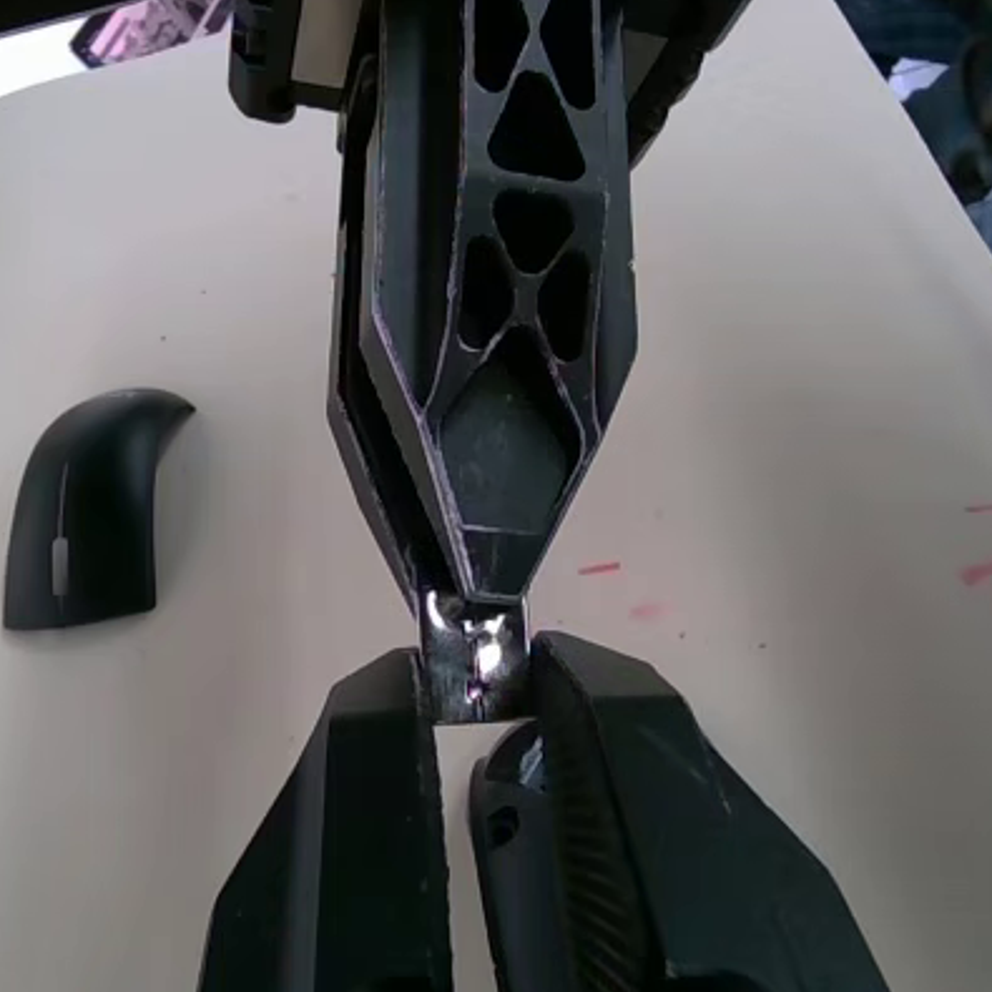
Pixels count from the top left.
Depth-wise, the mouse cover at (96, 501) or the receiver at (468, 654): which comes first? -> The receiver
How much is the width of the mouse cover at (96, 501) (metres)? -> 0.049 m
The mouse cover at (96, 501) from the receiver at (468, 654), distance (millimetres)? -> 261 mm
